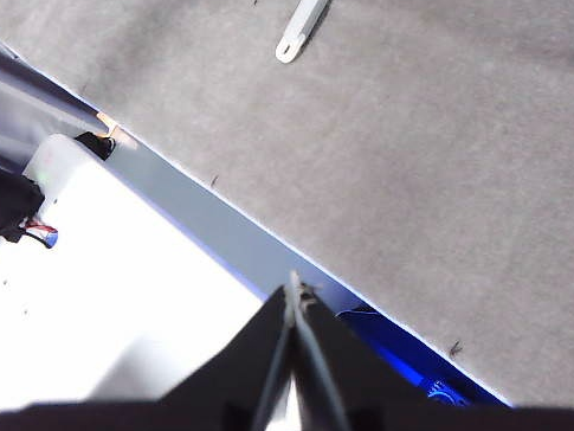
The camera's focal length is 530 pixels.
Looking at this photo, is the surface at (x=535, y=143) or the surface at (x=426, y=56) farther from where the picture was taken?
the surface at (x=426, y=56)
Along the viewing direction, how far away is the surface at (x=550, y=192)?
28.7cm
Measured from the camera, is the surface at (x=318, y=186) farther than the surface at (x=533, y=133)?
yes
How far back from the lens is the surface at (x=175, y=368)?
40.9cm
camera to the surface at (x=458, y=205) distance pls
31.2cm
